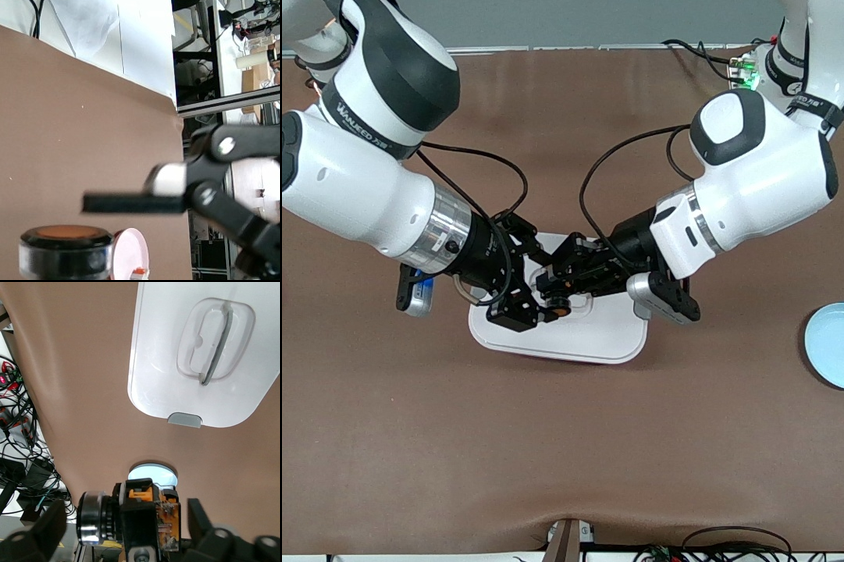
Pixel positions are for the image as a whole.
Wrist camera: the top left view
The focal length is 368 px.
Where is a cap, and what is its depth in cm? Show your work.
Location: (64, 235)
Edges: (19, 254), (111, 254)
Size in the image = 111 - 19 = 92 px
True size ~ 3.3 cm
Distance = focal length * true size / size in the image = 368 * 3.3 / 92 = 13.2 cm
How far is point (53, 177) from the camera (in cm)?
75.7
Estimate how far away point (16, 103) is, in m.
0.688
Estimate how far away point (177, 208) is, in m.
0.152
